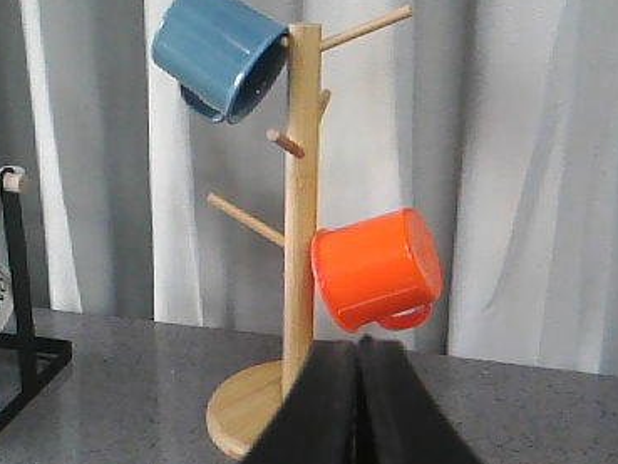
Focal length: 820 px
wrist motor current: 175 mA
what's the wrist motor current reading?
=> The wrist motor current is 175 mA.
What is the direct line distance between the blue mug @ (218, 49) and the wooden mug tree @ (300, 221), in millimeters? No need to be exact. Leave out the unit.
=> 128
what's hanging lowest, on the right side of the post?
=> an orange mug
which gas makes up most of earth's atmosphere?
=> nitrogen
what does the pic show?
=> A wooden stand with a blue mug and an orange mug hanging on it, on a speckled grey surface in front of grey curtains.
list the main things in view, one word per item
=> mugs, stand, curtain, rack, gripper
